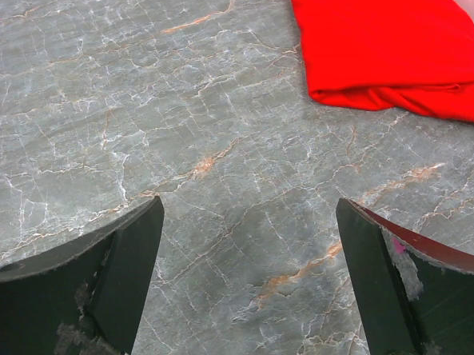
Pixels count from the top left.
Prompt: How deep is the cloth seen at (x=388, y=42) relative to the fingertips, in the gripper's pointing direction (meters)? Roughly is fine.
Response: around 0.18 meters

Prompt: Right or left: which way to slide the gripper toward the cloth?
Response: right

